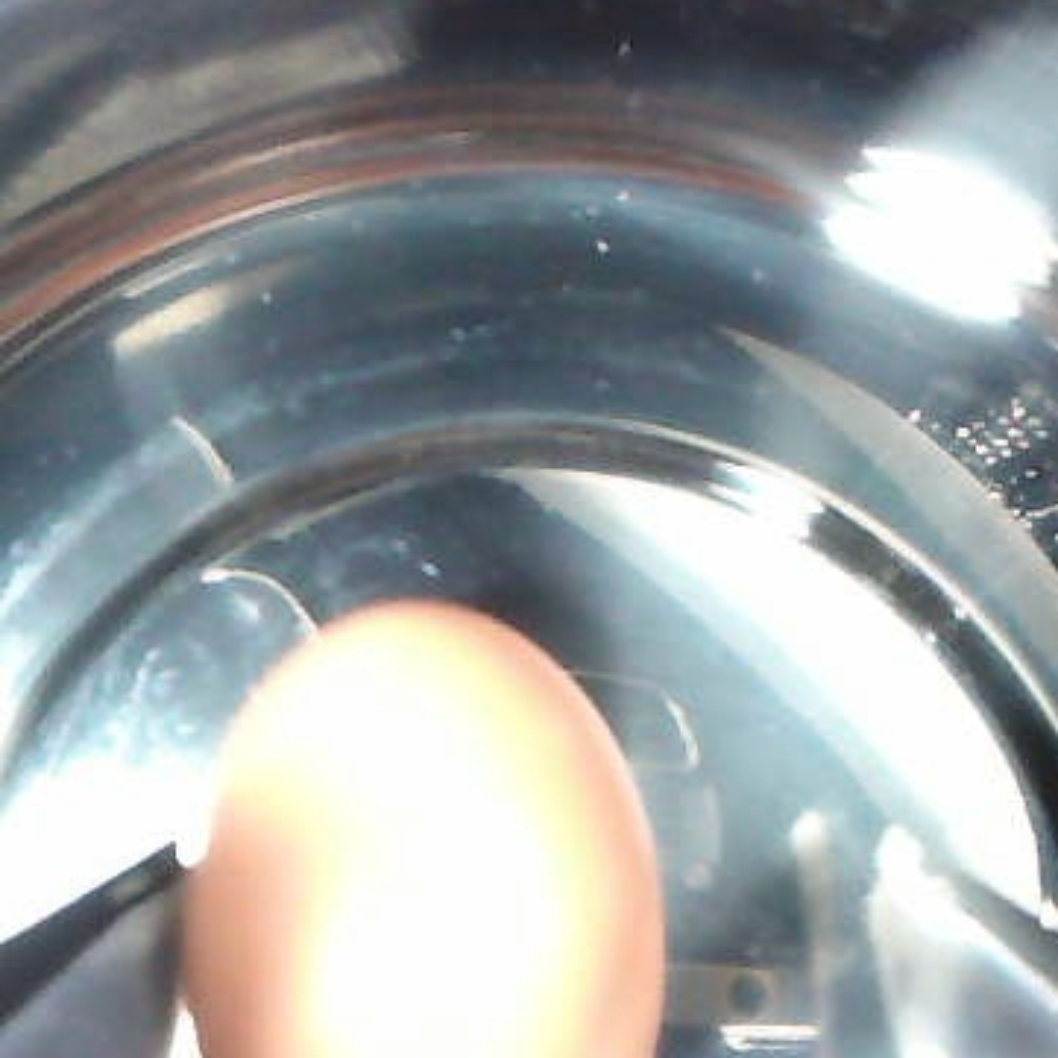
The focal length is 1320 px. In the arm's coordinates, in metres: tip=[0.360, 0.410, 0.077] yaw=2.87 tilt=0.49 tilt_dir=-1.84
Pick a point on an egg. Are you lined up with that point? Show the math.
Egg: at (423, 927)
Going straight down, the gripper lands at: (537, 869)
Error right in the image: about -0.009 m
Error up in the image: about -0.001 m
Image right, in the arm's axes = (cos(yaw), sin(yaw)) = (cos(2.87), sin(2.87)) = (-0.963, 0.268)
Image up, in the arm's axes = (-sin(yaw), cos(yaw)) = (-0.268, -0.963)
Move = error right * image right + error up * image up = -0.009 * (-0.963, 0.268) + (-0.001) * (-0.268, -0.963) = (0.009, -0.001) m
Target = tip + move = (0.360, 0.410) + (0.009, -0.001) = (0.369, 0.409) m
Distance to move = sqrt(0.009^2 + (-0.001)^2) = 0.009 m
Lined up (within 0.02 m)? 0.009 < 0.02, so yes
